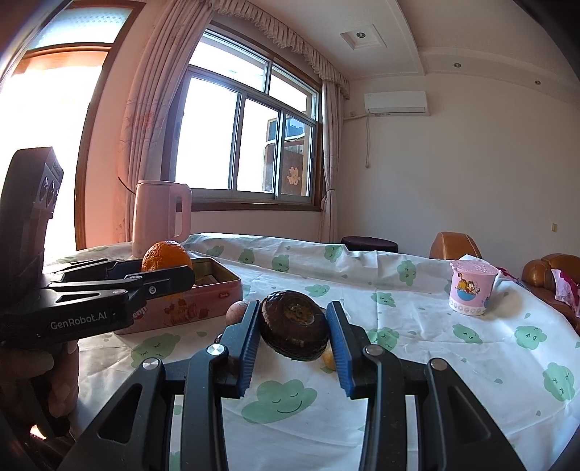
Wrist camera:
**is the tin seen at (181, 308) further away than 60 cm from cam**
Nope

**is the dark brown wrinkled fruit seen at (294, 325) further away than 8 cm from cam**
Yep

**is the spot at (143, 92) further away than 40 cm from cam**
Yep

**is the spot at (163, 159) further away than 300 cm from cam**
Nope

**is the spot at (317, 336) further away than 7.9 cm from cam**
Yep

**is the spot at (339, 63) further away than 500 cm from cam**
Nope

